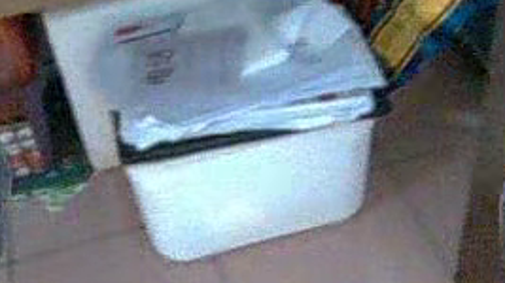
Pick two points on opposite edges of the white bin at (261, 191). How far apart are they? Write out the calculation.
Physical size ≈ 28.3 cm
Edges: (143, 214), (366, 172)
Size in pixels = √((366 - 143)² + (214 - 172)²) = 227 px
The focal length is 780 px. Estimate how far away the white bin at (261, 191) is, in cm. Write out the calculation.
Depth = focal length · physical size / size in pixels = 780 · 28.3 / 227 = 97.2 cm
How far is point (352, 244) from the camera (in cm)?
100.2
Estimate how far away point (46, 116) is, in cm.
111.5
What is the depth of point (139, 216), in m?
1.086
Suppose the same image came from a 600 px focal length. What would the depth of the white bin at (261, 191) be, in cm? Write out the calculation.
Depth = focal length · physical size / size in pixels = 600 · 28.3 / 227 = 74.8 cm
